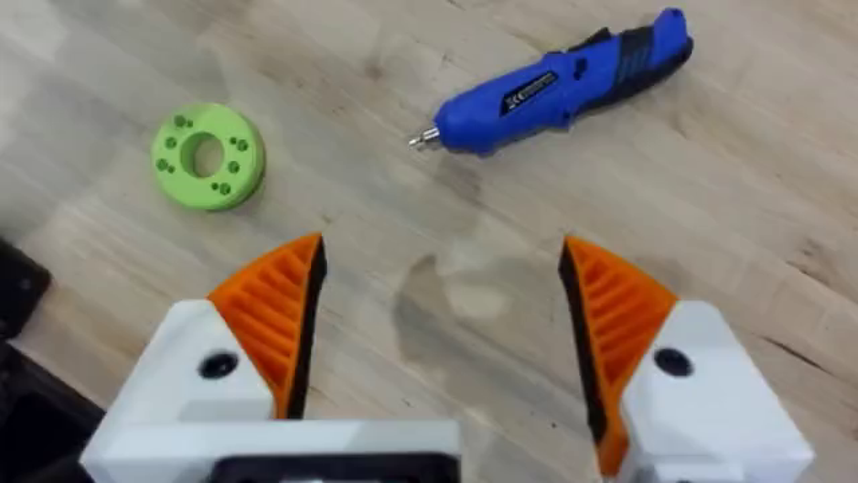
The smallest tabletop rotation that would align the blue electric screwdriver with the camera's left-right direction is 24 deg.
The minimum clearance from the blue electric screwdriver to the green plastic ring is 12.4 centimeters.
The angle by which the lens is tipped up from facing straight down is 4 deg.
